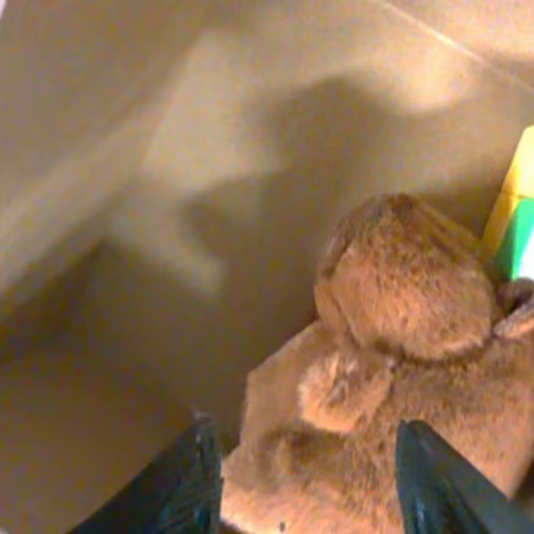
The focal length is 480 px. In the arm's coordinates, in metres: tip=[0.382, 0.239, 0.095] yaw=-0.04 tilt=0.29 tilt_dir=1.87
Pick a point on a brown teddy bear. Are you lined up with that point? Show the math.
Brown teddy bear: pixel (424, 347)
Spot straight below the gripper: (323, 387)
Offset right in the picture ≈ 0.026 m
Offset up in the picture ≈ 0.009 m
Picture right, in the arm's axes = (cos(yaw), sin(yaw)) = (cos(-0.04), sin(-0.04)) = (0.999, -0.040)
Picture up, in the arm's axes = (-sin(yaw), cos(yaw)) = (0.040, 0.999)
Move = offset right * picture right + offset up * picture up = 0.026 * (0.999, -0.040) + 0.009 * (0.040, 0.999) = (0.026, 0.008) m
Target = tip + move = (0.382, 0.239) + (0.026, 0.008) = (0.408, 0.247) m
Length of the move = sqrt(0.026^2 + 0.008^2) = 0.027 m
Lined up (within 0.02 m)? 0.027 >= 0.02, so no
